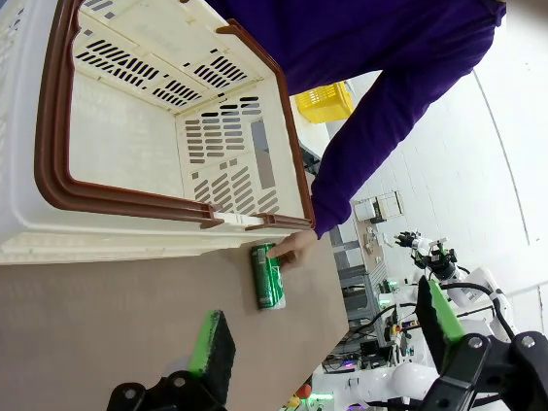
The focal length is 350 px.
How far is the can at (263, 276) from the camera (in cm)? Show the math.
Physical span ≈ 5.5 cm
Edge pixels: (254, 278), (280, 274)
Span in pixels = √((280 − 254)² + (278 − 274)²) = 26 px
Depth = focal length × physical span / span in pixels = 350 × 5.5 / 26 = 74.0 cm
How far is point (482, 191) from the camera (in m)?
3.91
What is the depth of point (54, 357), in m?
0.26
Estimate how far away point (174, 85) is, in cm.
47.1
